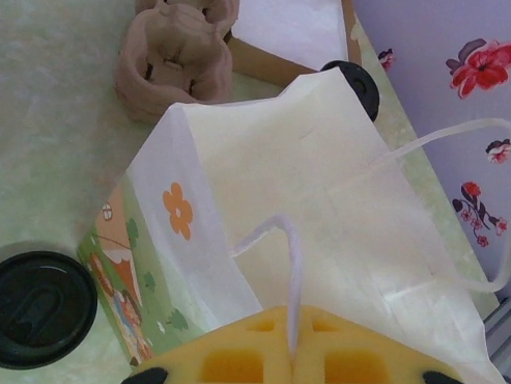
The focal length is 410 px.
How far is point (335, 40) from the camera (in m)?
0.639
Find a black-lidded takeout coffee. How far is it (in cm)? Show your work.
Location: (30, 308)
Opposite edges: (30, 252), (30, 368)
Span in the image = 368 - 252 = 116 px
Actual span ≈ 8.7 cm
Depth = focal length × actual span / span in the image = 410 × 8.7 / 116 = 30.7 cm
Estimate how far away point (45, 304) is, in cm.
31.3
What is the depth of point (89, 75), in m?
0.436
